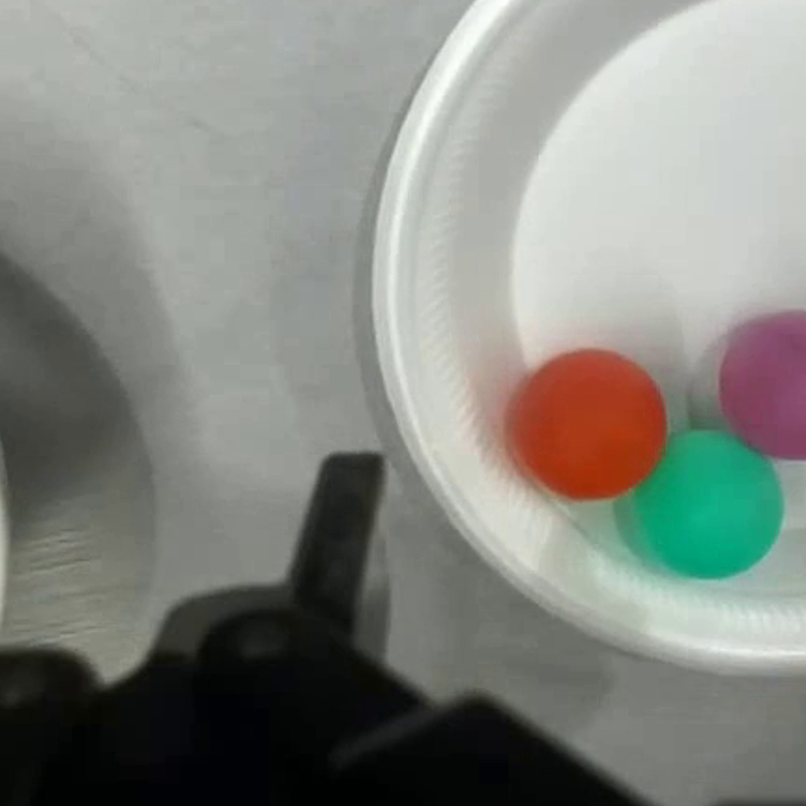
**Question:** Would denying that the green ball at pixel <707, 503> is to the right of the red ball at pixel <582, 425> be a mistake?
**Answer:** Yes.

**Question:** If the purple ball at pixel <799, 382> and the red ball at pixel <582, 425> were swept leftward together in the camera's view, which of the purple ball at pixel <799, 382> or the red ball at pixel <582, 425> would be at the back, liable to be bumped from behind?
**Answer:** The purple ball.

